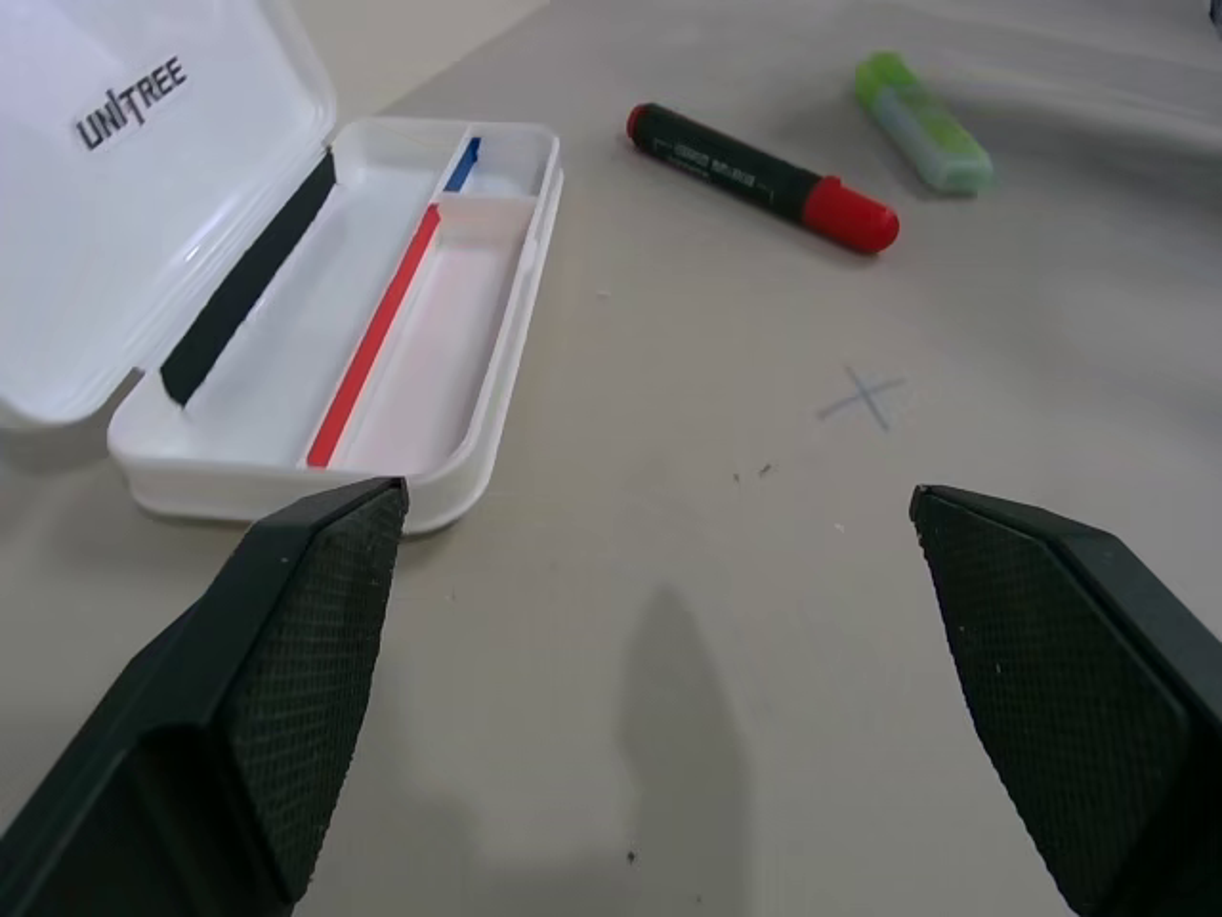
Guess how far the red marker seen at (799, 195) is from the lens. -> 27.5 cm.
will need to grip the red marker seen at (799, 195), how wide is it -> 1.8 cm.
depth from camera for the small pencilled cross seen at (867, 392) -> 20.9 cm.
